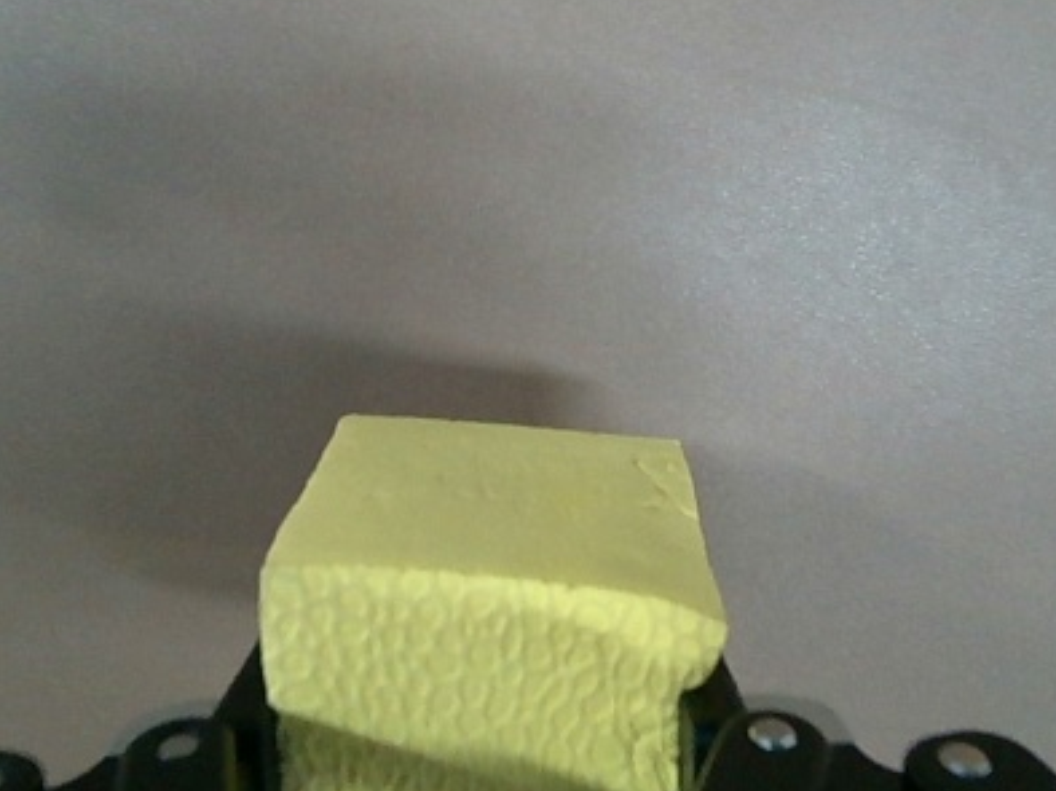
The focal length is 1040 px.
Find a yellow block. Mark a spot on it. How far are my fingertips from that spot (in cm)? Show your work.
Where the fingertips would meet: pixel (493, 639), depth ≈ 16.4 cm
Yellow block: pixel (491, 604), depth ≈ 11.8 cm
Ahead = object depth - fingertip depth = 11.8 - 16.4 = -4.6 cm
Right of the fingertips ≈ 0.3 cm
Down from the fingertips ≈ -2.1 cm
Distance = sqrt(ahead^2 + right^2 + down^2) = sqrt((-4.6)^2 + 0.3^2 + (-2.1)^2) = 5.1 cm
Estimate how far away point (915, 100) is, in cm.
22.1
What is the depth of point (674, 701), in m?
0.125
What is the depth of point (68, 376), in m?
0.223
